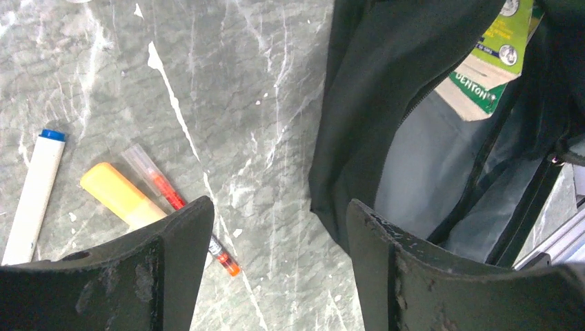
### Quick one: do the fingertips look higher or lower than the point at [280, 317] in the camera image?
Higher

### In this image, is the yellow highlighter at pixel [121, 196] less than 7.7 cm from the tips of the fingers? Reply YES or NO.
NO

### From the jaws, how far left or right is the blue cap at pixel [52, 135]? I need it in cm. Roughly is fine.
16 cm to the left

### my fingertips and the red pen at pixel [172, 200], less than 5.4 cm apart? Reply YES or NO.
NO

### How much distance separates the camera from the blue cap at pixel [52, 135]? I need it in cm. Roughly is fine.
About 20 cm

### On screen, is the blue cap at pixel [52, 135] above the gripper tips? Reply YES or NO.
YES

